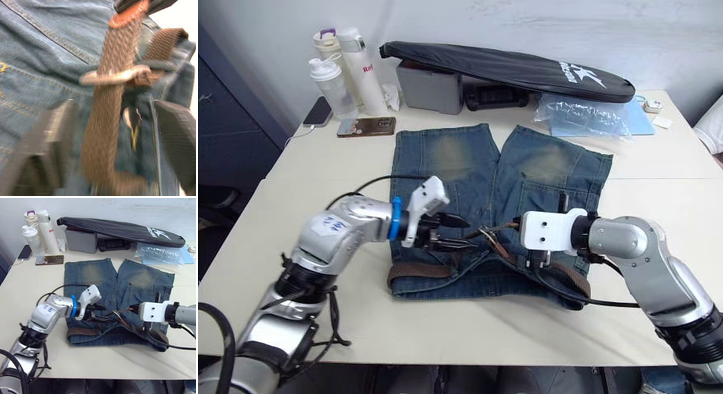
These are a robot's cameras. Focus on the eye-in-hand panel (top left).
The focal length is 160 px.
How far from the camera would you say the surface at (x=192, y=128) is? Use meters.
About 0.064 meters.
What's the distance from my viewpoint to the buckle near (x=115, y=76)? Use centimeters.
About 8.5 centimeters.
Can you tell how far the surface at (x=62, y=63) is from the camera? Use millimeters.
About 161 millimeters.
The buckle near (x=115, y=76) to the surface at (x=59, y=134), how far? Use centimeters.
About 4.2 centimeters.
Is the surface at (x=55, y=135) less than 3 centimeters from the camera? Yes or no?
No.
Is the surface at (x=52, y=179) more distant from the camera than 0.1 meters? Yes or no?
No.
